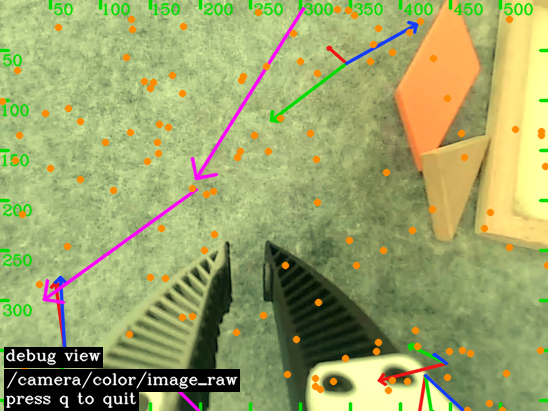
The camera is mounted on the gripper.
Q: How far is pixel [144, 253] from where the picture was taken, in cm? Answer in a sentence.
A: It's 16.4 cm away.
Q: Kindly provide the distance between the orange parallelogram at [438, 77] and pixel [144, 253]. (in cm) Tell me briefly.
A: About 14.7 cm.
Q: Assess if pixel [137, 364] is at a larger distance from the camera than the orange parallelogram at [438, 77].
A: No.
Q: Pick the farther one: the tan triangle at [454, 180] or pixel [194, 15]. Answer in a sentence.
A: My answer is pixel [194, 15].
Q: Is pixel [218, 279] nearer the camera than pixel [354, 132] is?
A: Yes.
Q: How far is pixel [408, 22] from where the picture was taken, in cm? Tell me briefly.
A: Close to 18.1 cm.
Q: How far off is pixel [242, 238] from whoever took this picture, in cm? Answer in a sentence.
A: It's 16.6 cm away.
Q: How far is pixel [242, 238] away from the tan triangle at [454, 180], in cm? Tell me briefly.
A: 8.9 cm or so.
